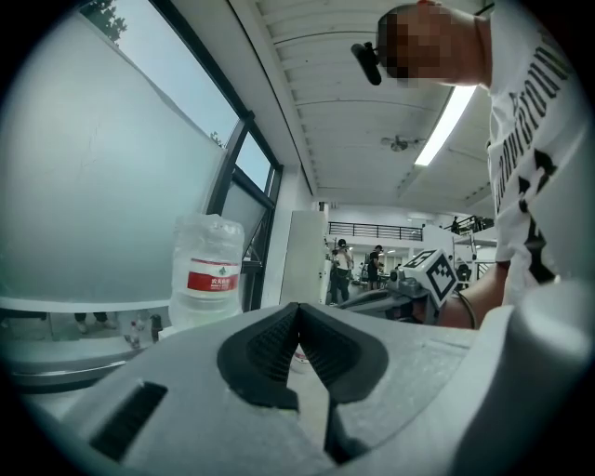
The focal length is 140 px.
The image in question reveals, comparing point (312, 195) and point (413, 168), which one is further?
point (312, 195)

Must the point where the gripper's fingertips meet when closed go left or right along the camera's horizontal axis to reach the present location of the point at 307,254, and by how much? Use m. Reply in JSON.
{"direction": "right", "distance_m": 0.116}

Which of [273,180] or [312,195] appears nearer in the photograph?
[273,180]

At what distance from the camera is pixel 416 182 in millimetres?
1994

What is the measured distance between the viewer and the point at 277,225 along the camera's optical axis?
184.4 cm

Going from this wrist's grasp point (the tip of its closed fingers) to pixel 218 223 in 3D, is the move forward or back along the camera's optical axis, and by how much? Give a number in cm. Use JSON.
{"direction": "forward", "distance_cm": 33.5}

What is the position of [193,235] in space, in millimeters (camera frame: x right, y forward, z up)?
(-333, 397, 1)

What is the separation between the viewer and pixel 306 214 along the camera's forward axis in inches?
70.29

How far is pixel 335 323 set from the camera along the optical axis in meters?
0.071

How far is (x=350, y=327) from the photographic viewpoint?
64mm

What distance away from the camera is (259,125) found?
52.76 inches

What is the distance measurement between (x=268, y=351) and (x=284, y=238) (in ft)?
5.656

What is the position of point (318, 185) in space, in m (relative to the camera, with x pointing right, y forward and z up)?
(0.476, 3.002, 1.121)

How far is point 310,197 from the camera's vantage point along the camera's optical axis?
2990 millimetres

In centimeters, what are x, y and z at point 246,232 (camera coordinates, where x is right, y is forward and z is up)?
(-59.8, 162.7, 3.6)

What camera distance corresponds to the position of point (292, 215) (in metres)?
1.831

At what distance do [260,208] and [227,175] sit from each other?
2.543 ft

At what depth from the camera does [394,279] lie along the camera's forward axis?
20.9 cm

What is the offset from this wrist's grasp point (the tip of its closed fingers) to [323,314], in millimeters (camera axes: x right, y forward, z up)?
(9, -28, 3)

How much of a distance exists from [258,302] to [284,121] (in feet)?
7.187

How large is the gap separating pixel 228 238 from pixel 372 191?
321.4 cm

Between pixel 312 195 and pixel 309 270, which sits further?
pixel 312 195

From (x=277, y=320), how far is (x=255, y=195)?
1564 mm

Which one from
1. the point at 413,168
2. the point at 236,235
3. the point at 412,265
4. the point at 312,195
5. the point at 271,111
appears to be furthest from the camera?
the point at 312,195

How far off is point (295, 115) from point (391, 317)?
1944mm

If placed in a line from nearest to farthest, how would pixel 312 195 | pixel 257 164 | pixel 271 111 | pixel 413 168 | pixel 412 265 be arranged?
pixel 412 265
pixel 271 111
pixel 257 164
pixel 413 168
pixel 312 195

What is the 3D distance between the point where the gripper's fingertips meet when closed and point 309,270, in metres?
1.564
